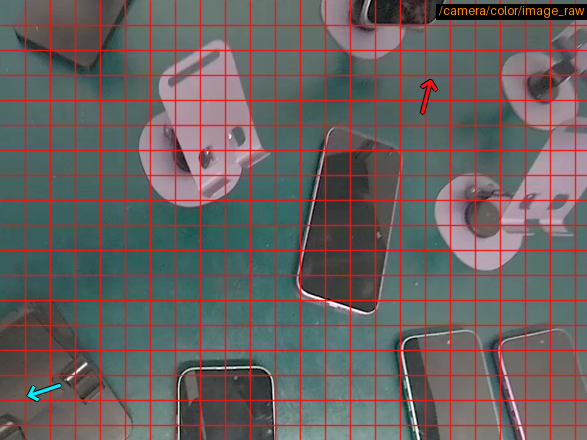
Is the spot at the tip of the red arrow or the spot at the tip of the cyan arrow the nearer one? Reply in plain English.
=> Going with the spot at the tip of the cyan arrow.
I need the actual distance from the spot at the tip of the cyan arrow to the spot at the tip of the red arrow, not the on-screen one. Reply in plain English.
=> Roughly 436 millimeters in a straight line.
